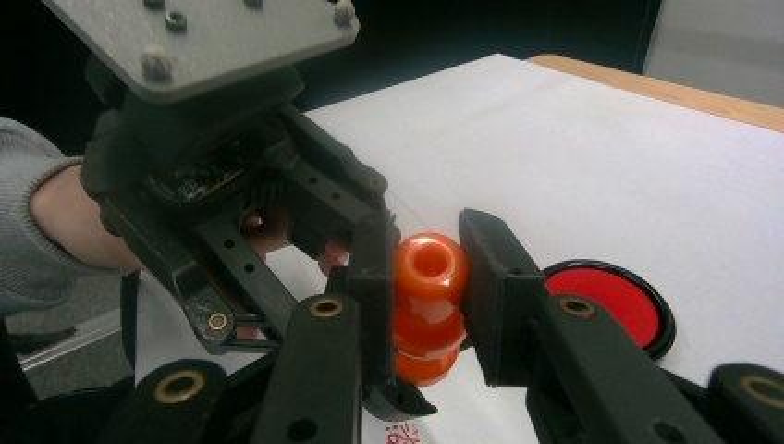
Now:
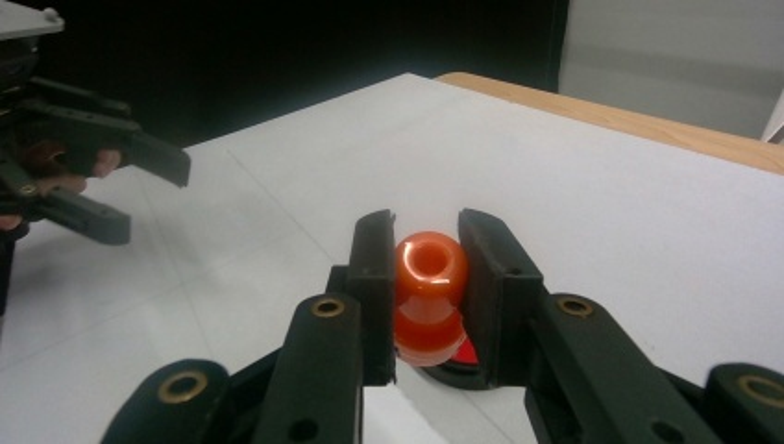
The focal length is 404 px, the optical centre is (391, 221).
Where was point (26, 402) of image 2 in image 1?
[172, 338]
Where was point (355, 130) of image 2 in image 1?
[448, 109]
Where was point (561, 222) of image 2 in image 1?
[680, 216]
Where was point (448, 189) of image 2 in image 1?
[552, 174]
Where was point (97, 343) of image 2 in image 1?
hidden
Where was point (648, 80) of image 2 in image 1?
[753, 67]
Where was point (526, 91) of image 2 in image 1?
[627, 76]
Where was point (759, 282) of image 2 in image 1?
out of view
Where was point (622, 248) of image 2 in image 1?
[755, 248]
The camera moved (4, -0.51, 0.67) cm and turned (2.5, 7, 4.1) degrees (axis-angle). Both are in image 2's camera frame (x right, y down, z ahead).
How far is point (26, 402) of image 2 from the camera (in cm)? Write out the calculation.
Same point in image 1: (172, 338)
Lens distortion: small
Corrected for the turn = (172, 338) rotated by (-2.5, -7, -4.1) degrees = (110, 386)
Shift in x = 110 - 26 = 84 px
Pixels from centre = 110 - 391 = -281 px
Depth = (focal length × move right - pixels from centre × move ahead) / shift = (404 × 4 - (-281) × 0.67) / 84 = (1616 - (-188.27)) / 84 = 1804.27 / 84 = 21.5 cm
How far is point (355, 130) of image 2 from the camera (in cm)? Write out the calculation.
Same point in image 1: (448, 109)
Lens distortion: small
Corrected for the turn = (448, 109) rotated by (-2.5, -7, -4.1) degrees = (391, 127)
Shift in x = 391 - 355 = 36 px
Pixels from centre = 391 - 391 = 0 px
Depth = (focal length × move right - pixels from centre × move ahead) / shift = (404 × 4 - 0 × 0.67) / 36 = (1616 - 0) / 36 = 1616 / 36 = 44.9 cm
